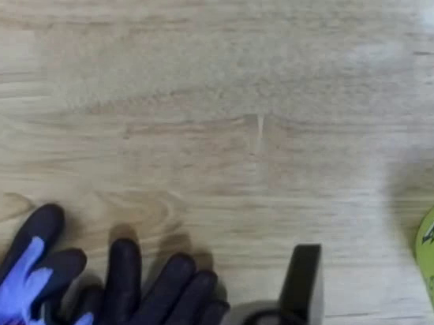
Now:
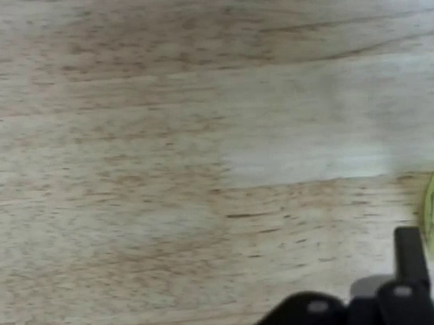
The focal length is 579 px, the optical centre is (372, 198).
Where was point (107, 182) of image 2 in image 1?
[336, 19]
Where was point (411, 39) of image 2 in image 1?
out of view
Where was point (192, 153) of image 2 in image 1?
[398, 4]
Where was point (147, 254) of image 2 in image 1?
[355, 74]
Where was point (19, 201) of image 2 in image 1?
[273, 26]
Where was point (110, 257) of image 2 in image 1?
[330, 74]
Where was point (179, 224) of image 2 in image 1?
[380, 55]
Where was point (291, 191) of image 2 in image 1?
out of view
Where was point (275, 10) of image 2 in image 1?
out of view
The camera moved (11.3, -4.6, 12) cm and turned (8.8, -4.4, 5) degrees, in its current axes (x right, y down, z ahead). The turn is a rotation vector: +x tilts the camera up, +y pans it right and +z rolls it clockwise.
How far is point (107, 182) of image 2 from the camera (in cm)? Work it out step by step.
Same point in image 1: (336, 19)
Lens distortion: small
Corrected for the turn = (336, 19) rotated by (-8.8, 4.4, -5) degrees = (370, 115)
Disparity in x = 370 − 107 = 263 px
Pixels from centre = 370 − 372 = -2 px
Depth = (focal length × move right − pixels from centre × move ahead) ÷ disparity = (579 × 11.3 − (-2) × 12) ÷ 263 = (6542.7 − (-24)) ÷ 263 = 6566.7 ÷ 263 = 25.0 cm
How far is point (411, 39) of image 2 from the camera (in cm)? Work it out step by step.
Same point in image 1: out of view, so can't triangulate
Depth by eye ≈ 24.2 cm
